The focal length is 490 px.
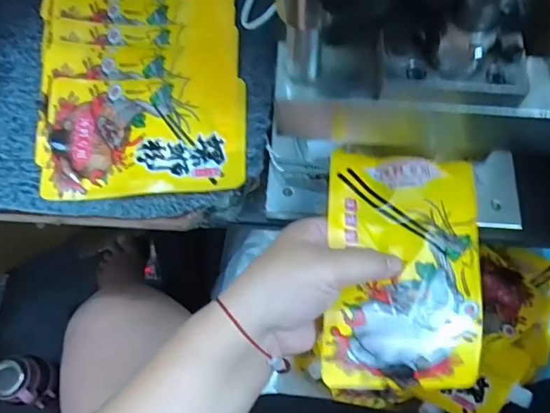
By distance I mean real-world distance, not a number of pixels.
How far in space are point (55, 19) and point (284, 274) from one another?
353 millimetres

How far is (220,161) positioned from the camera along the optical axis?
427 millimetres

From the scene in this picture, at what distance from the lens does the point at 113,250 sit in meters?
0.99

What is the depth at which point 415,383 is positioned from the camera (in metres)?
0.35

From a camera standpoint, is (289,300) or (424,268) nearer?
(289,300)

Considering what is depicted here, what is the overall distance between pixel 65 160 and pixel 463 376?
36.8 cm

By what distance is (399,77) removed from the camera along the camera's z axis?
27.3cm

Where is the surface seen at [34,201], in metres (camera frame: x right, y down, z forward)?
(-0.203, -0.004, 0.424)

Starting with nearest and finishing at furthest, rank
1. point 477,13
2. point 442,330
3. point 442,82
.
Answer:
point 477,13 → point 442,82 → point 442,330

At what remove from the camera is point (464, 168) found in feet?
1.24

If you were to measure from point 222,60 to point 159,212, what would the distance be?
0.16 m

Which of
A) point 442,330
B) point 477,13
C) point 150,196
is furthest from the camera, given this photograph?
point 150,196

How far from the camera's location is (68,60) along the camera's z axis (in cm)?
46.5

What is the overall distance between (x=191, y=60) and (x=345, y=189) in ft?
0.69

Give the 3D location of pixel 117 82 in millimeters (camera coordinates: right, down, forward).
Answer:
(-146, -116, 463)

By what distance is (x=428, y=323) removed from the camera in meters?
0.34

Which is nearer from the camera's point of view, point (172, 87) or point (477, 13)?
point (477, 13)

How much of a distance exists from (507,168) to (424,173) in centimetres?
11.3

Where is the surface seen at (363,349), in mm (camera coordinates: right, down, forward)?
(61, 100, 341)

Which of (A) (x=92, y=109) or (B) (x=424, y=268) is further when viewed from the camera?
(A) (x=92, y=109)

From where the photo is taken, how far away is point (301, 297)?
1.031 ft

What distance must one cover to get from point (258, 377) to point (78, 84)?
1.019 feet

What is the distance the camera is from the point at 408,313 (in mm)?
342
